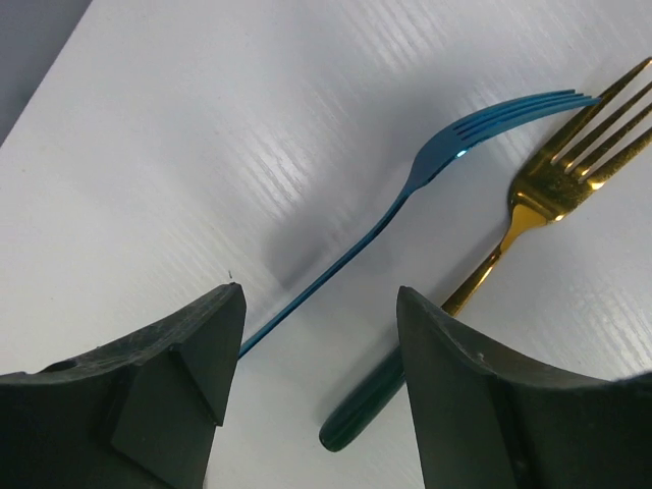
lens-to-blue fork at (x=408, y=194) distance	0.138 m
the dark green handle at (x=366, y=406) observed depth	0.179 m
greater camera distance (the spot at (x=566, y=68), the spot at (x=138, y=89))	the spot at (x=138, y=89)
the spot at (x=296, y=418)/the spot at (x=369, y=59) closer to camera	the spot at (x=369, y=59)
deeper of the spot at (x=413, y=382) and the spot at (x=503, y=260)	the spot at (x=503, y=260)
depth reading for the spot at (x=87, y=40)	0.153 m
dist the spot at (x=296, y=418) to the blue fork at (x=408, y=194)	0.128 m
